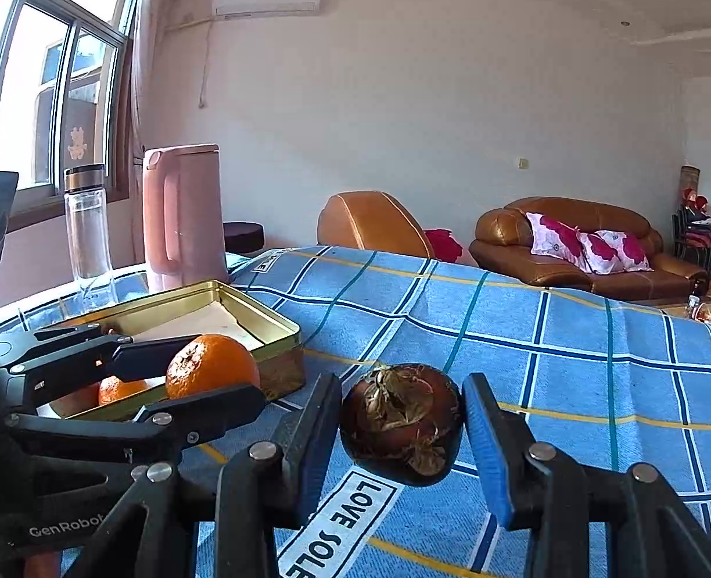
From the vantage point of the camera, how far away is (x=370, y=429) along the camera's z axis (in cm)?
10.5

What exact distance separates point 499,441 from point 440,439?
0.027 metres

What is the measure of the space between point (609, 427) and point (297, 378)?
26.9 centimetres

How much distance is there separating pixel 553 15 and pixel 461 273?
132.14 inches

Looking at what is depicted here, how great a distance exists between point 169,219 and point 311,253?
212 mm

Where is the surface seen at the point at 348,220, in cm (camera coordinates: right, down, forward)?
(-3.0, -28.0, 144.1)

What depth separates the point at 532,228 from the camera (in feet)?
7.388

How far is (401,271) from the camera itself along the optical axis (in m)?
0.453

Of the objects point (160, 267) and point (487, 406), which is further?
point (160, 267)

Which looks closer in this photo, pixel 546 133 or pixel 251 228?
pixel 251 228

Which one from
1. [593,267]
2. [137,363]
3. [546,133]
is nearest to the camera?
[137,363]

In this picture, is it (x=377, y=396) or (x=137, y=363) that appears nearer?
(x=377, y=396)

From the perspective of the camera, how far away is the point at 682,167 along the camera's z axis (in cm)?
267.6

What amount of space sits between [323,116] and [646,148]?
127.28 inches

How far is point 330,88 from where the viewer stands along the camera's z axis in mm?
2252

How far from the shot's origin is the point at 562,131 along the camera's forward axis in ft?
8.154

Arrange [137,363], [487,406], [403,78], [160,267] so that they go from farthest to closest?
[403,78]
[160,267]
[137,363]
[487,406]

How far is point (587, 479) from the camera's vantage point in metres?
0.061

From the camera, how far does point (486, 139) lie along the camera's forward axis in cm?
247.8

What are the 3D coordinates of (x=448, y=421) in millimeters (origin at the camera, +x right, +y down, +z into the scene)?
(29, 42, 104)

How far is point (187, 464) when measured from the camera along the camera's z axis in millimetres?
206

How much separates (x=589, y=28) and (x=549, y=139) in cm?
137.9

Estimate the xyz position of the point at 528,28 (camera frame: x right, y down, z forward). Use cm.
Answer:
(137.9, -223.6, 215.9)
